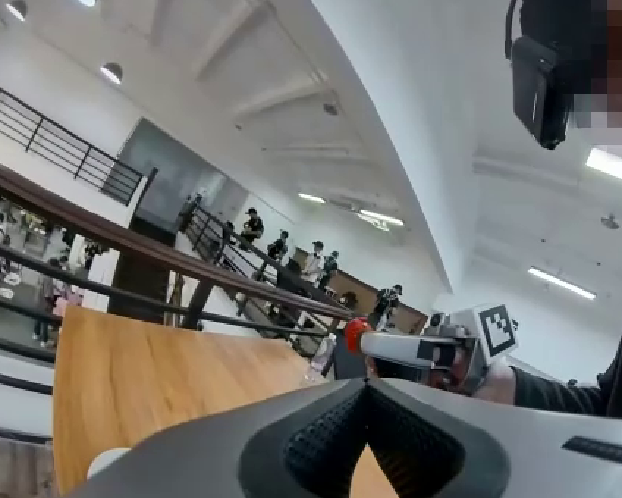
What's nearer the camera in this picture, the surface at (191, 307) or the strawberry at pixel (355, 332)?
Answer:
strawberry at pixel (355, 332)
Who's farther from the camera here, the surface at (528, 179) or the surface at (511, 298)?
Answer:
surface at (511, 298)
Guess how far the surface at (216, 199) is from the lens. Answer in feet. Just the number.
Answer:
16.5
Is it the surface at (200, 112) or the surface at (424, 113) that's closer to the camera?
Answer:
surface at (424, 113)
